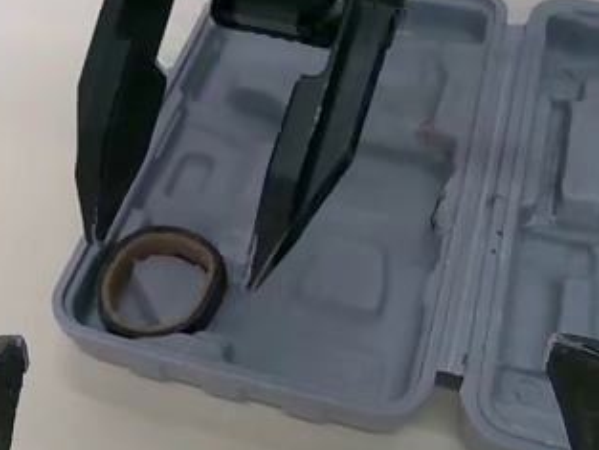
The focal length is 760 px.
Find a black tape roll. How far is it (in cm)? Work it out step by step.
Pixel: (154, 242)
Endpoints: (100, 282), (226, 282)
Size in pixels = 226 − 100 = 126 px
Real size ≈ 4.1 cm
Depth = focal length × real size ÷ size in pixels = 760 × 4.1 ÷ 126 = 24.7 cm
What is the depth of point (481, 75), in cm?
28.0
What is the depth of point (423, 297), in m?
0.235
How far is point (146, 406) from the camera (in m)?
0.231
